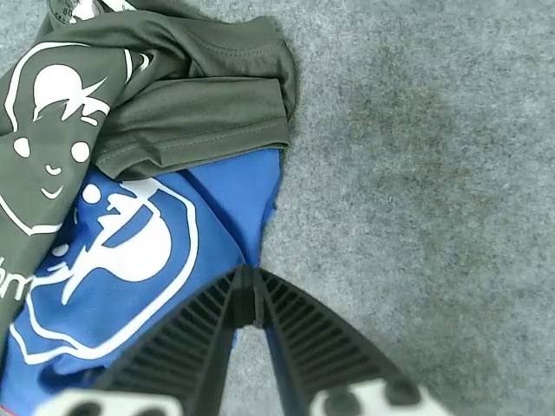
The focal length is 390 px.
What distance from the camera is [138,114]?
0.231 meters

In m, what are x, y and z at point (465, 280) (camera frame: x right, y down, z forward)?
(0.122, 0.046, 0.253)

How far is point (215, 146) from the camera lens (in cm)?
23.1

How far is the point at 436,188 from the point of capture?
253 millimetres

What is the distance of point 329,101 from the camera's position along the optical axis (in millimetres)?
256

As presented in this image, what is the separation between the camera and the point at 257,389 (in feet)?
0.863

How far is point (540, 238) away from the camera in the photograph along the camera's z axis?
0.249 m

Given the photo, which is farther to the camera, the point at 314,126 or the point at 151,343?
the point at 314,126

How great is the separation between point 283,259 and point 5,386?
0.164 metres

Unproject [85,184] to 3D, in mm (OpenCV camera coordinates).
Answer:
(-106, -14, 218)

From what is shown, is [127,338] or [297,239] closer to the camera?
[127,338]

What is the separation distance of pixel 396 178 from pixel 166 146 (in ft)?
0.478

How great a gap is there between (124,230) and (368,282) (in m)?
0.154

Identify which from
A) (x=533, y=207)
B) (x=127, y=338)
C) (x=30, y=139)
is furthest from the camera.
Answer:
(x=533, y=207)

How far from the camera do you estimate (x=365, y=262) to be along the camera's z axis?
0.257 m

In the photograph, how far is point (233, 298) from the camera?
11.8cm

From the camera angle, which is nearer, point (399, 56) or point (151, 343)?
point (151, 343)

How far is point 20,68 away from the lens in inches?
9.54

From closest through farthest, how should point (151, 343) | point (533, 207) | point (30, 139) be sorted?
1. point (151, 343)
2. point (30, 139)
3. point (533, 207)

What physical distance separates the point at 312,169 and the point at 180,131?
8.7 centimetres

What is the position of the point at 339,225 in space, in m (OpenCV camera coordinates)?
(0.042, 0.011, 0.258)

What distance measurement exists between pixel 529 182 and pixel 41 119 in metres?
0.299

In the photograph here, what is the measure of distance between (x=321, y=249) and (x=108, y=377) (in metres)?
0.189
